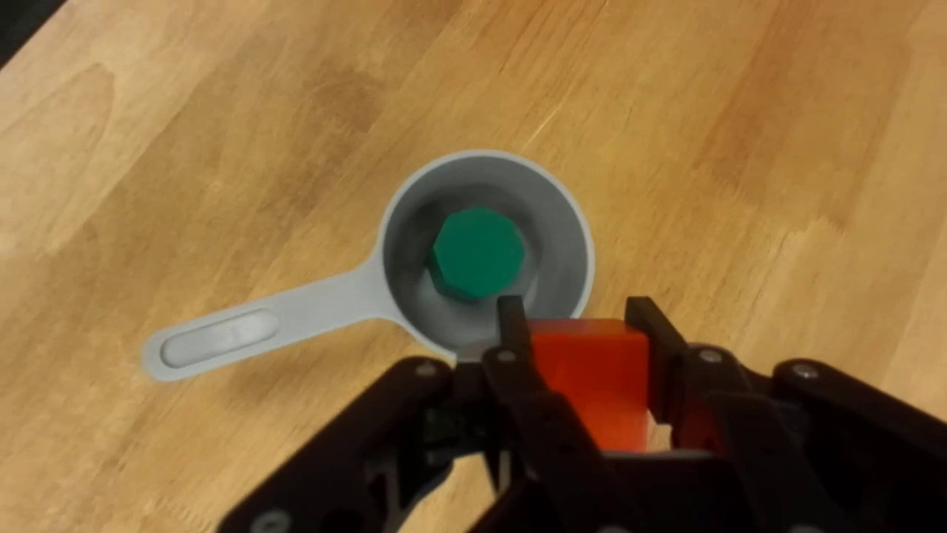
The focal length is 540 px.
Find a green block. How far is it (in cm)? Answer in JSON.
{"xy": [475, 257], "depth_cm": 22.6}
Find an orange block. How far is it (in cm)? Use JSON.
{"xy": [590, 352], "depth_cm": 14.8}
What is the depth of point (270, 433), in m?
0.24
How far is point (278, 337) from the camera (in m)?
0.19
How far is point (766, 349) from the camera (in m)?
0.29
